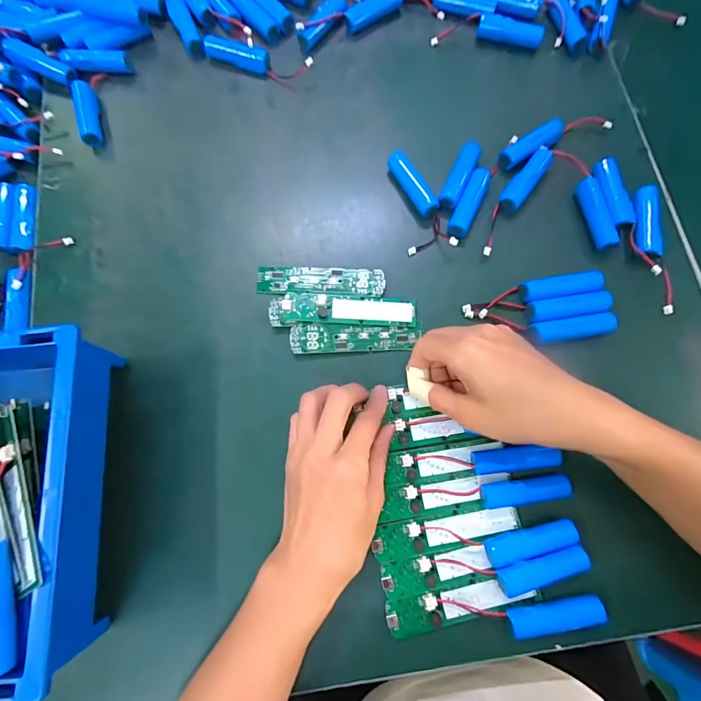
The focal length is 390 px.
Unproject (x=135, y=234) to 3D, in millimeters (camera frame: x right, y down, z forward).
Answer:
(-205, -110, 374)

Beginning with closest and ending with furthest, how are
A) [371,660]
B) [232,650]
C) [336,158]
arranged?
[232,650] → [371,660] → [336,158]

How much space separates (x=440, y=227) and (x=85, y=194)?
0.344 metres

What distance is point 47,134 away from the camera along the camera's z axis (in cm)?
39.1

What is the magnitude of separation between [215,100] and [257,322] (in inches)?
9.74

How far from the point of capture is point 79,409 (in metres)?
0.259

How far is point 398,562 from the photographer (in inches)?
11.87

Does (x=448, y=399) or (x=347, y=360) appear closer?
(x=448, y=399)

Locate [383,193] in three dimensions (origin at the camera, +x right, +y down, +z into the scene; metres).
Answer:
(0.033, -0.154, 0.385)

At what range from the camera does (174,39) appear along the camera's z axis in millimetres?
419

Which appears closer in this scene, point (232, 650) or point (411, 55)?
point (232, 650)

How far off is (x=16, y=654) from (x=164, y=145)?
1.365 ft

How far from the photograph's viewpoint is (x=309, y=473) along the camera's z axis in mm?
272

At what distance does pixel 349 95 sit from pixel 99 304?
1.056ft

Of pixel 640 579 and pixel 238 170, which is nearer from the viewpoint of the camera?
pixel 640 579

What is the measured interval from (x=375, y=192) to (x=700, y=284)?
30.8 centimetres

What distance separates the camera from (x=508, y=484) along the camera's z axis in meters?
0.302

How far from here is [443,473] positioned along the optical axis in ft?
1.040

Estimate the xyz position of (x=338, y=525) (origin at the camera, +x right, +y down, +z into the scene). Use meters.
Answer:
(-0.008, 0.118, 0.265)

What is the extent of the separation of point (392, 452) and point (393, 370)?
0.257ft

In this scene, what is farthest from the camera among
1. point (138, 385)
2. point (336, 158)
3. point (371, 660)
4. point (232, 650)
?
point (336, 158)

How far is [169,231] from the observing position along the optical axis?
1.241ft

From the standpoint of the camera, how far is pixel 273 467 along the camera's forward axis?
336 mm
